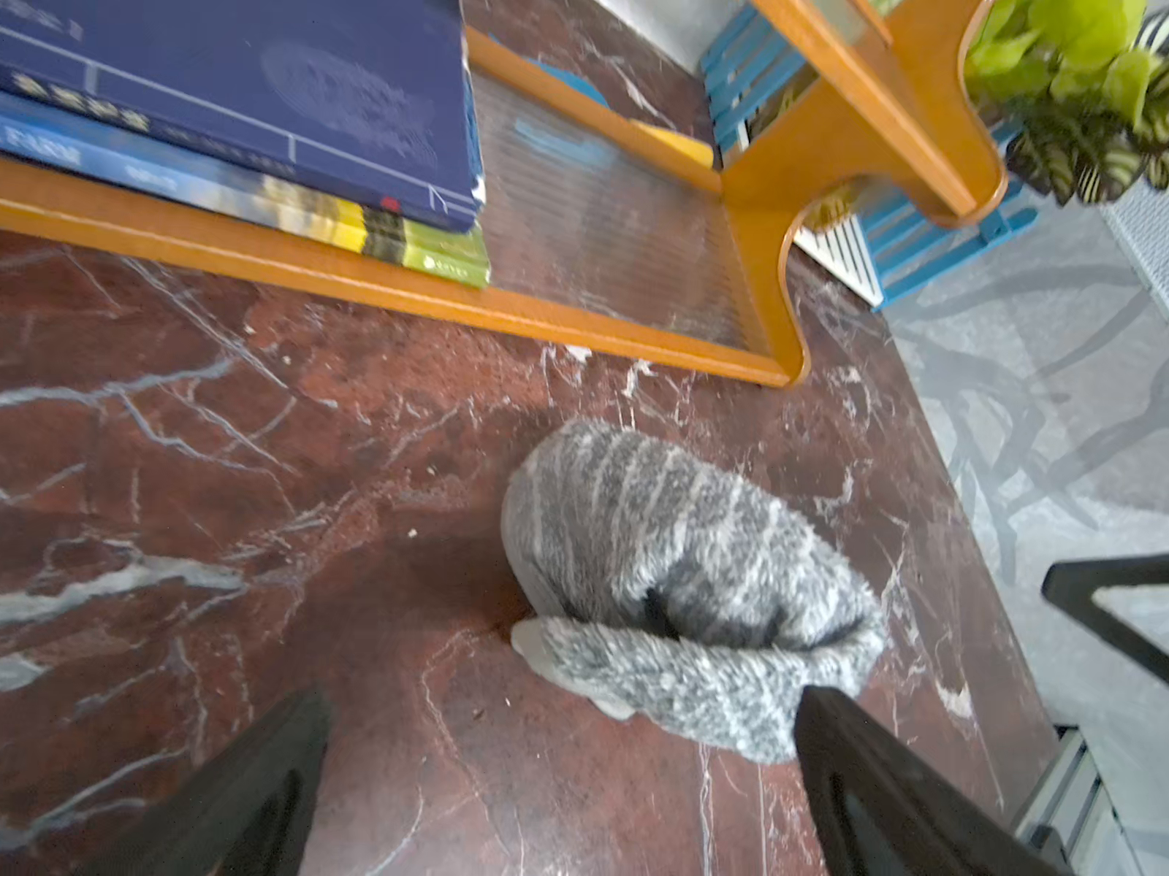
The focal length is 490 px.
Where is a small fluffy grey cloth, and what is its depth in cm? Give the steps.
Location: (703, 609)
Opposite edges: (504, 505), (858, 693)
Span in pixels = sqrt((858 - 504)^2 + (693 - 505)^2) = 401 px
Actual span ≈ 13.4 cm
Distance from the camera = focal length * actual span / span in pixels = 490 * 13.4 / 401 = 16.4 cm
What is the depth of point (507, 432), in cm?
23.2
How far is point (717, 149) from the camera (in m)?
0.510
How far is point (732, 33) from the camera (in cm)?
53.9
